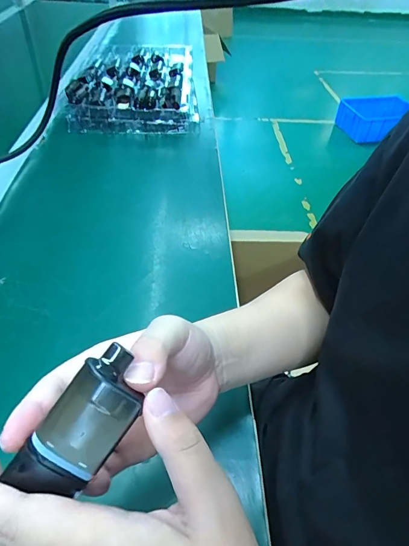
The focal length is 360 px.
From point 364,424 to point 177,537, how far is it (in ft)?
0.56

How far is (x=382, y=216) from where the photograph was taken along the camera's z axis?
0.26 meters

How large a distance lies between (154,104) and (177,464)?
2.653 feet

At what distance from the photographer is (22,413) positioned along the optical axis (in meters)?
0.18

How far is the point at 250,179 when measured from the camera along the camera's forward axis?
204.7 cm

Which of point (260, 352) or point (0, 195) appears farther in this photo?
point (0, 195)

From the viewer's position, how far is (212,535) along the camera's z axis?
159 mm

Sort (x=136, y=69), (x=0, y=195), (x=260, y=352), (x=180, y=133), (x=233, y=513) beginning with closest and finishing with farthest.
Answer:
(x=233, y=513) → (x=260, y=352) → (x=0, y=195) → (x=180, y=133) → (x=136, y=69)

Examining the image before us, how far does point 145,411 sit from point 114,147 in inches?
29.30

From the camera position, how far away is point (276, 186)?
79.45 inches

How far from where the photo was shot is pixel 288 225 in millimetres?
1805

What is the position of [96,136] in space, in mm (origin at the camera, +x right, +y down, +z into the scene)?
(-249, -313, 829)

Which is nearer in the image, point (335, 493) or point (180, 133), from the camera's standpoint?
point (335, 493)

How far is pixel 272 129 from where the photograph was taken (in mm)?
2479

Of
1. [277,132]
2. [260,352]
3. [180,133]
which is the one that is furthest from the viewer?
[277,132]

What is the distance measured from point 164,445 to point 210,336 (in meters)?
0.12

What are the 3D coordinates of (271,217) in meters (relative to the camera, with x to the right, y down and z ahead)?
(0.337, -0.280, 1.809)

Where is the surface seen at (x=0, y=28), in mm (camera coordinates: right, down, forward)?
(-841, -1005, 1486)

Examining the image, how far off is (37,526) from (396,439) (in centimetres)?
21.6

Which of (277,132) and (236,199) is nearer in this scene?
(236,199)

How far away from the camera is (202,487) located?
165 millimetres

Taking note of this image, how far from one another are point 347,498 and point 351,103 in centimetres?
274.1

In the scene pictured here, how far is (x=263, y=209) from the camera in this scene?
6.003 feet
